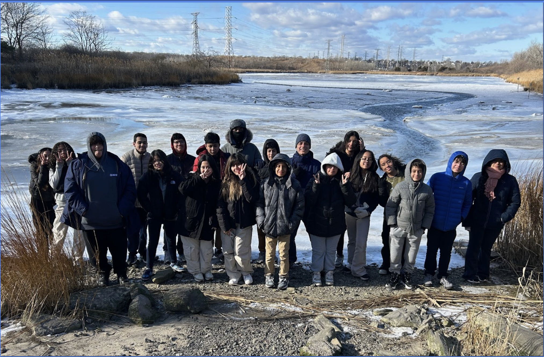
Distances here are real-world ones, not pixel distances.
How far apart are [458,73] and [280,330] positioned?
75081 mm

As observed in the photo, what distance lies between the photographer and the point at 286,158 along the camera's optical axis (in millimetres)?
4207

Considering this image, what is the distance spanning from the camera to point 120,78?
90.0 ft

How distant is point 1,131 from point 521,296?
13263 millimetres

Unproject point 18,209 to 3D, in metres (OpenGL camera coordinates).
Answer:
(-2.48, -0.30, -3.81)

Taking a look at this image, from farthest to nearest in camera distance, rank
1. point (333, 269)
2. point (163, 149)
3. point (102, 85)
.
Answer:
1. point (102, 85)
2. point (163, 149)
3. point (333, 269)

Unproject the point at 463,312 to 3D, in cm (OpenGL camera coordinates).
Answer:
(181, -126, -368)

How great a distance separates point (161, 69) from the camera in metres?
31.9

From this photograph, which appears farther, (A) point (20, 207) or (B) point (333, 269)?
(B) point (333, 269)

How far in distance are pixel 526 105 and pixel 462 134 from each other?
1218 cm

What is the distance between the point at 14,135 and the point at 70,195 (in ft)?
29.0

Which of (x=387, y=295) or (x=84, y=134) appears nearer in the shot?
(x=387, y=295)

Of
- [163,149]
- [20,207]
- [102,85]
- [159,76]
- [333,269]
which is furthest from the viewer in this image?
[159,76]

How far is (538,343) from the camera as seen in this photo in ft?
9.93

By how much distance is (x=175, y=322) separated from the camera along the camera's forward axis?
3445 millimetres

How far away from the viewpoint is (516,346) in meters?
3.03

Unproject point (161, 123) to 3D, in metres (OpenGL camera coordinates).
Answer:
(-3.86, 1.91, -13.64)

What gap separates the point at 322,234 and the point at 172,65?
32.8m

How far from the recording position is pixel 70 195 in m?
3.86

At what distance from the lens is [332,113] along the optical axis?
17.8 metres

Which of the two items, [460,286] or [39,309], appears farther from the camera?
[460,286]

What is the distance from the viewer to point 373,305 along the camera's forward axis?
3.89 metres

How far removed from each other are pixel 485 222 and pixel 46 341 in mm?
4426
